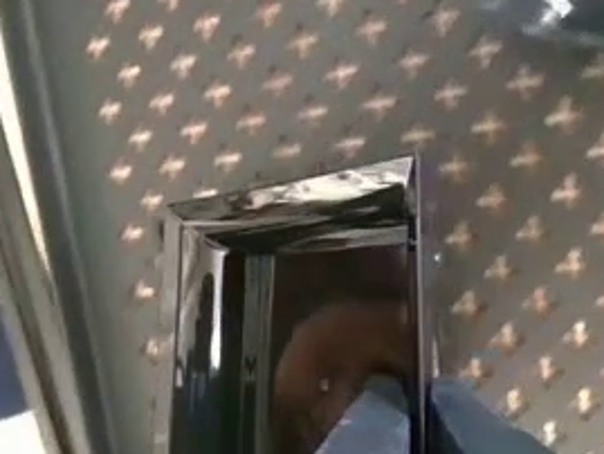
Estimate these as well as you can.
Of point x=497, y=207 and point x=61, y=349, the camera is closer to point x=497, y=207.
Of point x=479, y=111 and point x=48, y=243, the camera is closer to point x=479, y=111.
Of point x=495, y=441 and point x=535, y=95, the camera is closer to point x=495, y=441.
Measured from the camera, point x=600, y=104 is 0.148 meters away.
The real-world distance between point x=479, y=111 and point x=497, y=207 is approximately 0.021 meters.
The actual distance between point x=48, y=243 and point x=61, y=349 is close to 0.030 meters.
